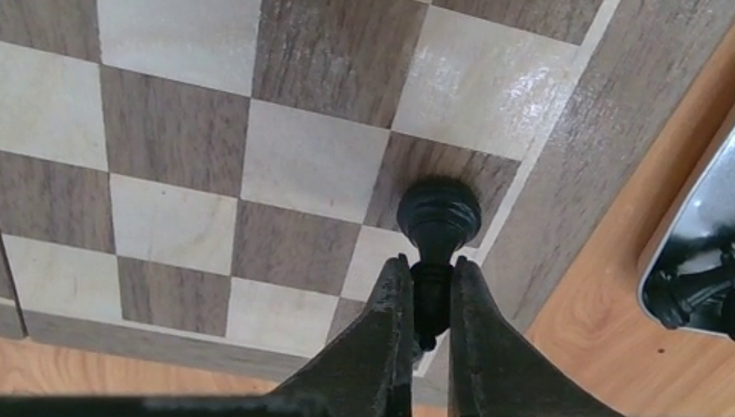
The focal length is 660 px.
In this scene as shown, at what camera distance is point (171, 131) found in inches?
5.80

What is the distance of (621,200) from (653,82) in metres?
0.063

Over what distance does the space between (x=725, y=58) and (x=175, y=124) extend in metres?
0.125

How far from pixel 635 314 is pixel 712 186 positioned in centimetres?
6.4

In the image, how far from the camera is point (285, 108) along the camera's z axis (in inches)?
5.49

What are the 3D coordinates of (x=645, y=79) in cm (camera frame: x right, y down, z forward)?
(5.5, -2.5, 12.5)

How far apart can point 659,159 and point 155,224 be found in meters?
0.131

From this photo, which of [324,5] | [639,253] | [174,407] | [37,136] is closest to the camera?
[174,407]

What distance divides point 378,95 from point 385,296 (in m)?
0.043

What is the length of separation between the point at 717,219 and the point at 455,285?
10.3 cm

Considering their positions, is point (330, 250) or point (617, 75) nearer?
point (617, 75)

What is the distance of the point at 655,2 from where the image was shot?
0.113m

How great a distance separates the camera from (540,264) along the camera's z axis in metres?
0.167

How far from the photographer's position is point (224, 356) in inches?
8.37

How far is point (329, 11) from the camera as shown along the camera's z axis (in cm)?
12.2

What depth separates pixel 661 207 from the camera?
181mm

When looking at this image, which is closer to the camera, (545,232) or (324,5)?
(324,5)

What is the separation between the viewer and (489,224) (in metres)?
0.158

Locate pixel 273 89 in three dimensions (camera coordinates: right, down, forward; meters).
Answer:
(-0.019, -0.024, 0.136)

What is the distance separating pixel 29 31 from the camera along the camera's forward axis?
13.3 centimetres

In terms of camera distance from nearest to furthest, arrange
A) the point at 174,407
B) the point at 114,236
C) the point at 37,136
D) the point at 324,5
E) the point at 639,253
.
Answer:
the point at 174,407 → the point at 324,5 → the point at 37,136 → the point at 114,236 → the point at 639,253

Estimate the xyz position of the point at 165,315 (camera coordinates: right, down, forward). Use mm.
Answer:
(-58, 31, 199)

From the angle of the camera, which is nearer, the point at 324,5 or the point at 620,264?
the point at 324,5
